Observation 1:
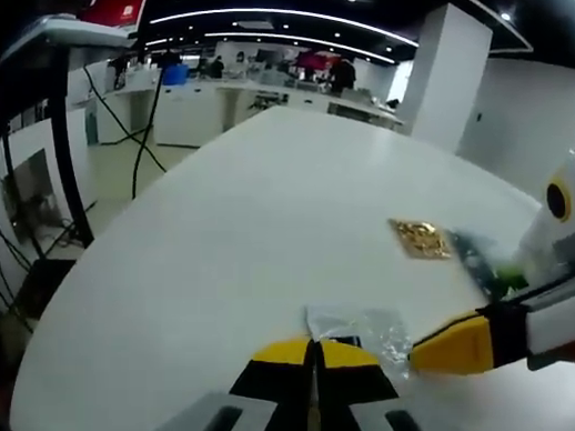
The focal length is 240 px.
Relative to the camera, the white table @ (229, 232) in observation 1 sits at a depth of nineteen centimetres.
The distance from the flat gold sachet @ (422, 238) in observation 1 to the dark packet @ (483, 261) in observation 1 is nine centimetres.
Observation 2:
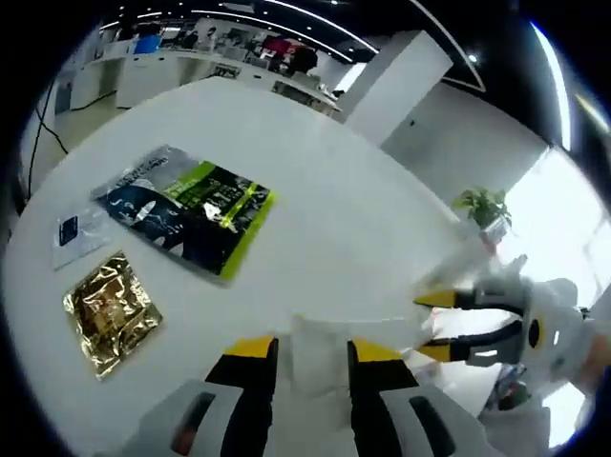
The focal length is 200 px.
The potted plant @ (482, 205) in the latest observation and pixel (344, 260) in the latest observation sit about ninety-nine centimetres from each other.
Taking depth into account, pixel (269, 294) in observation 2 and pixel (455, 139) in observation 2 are three hundred eight centimetres apart.
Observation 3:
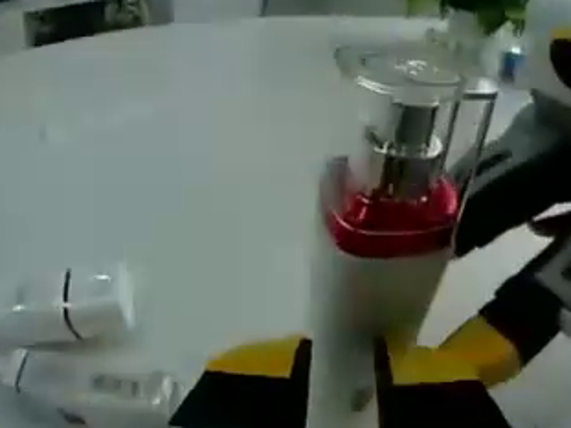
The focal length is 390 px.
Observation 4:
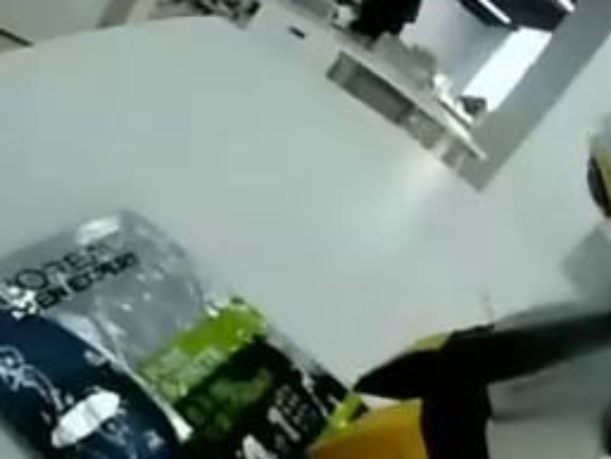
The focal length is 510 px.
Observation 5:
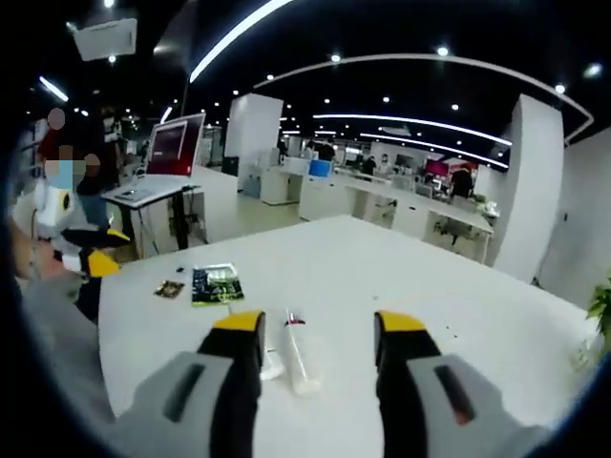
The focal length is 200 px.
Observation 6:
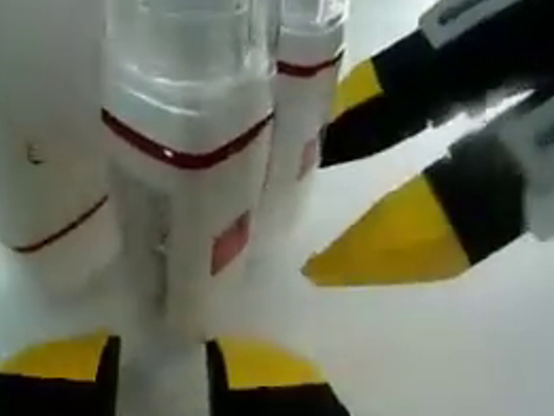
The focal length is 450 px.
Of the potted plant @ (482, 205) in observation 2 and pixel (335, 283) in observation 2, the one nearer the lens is pixel (335, 283) in observation 2.
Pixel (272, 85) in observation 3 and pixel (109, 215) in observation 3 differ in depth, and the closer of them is pixel (109, 215) in observation 3.
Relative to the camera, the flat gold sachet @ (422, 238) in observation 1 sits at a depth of twenty-two centimetres.
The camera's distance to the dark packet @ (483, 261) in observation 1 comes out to twenty centimetres.
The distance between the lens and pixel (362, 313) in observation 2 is eighteen centimetres.
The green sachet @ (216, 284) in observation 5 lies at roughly forty-two centimetres from the camera.
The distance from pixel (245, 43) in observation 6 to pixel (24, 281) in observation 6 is twelve centimetres.
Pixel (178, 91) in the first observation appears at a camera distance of two hundred fifteen centimetres.
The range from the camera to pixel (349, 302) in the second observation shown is eighteen centimetres.
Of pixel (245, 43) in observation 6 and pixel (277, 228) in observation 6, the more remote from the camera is pixel (277, 228) in observation 6.
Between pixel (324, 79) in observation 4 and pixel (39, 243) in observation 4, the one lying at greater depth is pixel (324, 79) in observation 4.
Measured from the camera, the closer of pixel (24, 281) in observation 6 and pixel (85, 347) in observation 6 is pixel (85, 347) in observation 6.
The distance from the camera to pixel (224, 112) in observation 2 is thirty-one centimetres.
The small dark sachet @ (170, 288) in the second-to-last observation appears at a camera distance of thirty-six centimetres.
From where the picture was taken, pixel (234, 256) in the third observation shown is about twenty-seven centimetres away.
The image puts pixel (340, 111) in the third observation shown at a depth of forty-nine centimetres.
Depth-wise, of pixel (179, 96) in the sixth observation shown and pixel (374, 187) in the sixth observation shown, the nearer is pixel (179, 96) in the sixth observation shown.
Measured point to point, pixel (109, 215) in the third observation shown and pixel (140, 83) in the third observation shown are thirty-three centimetres apart.
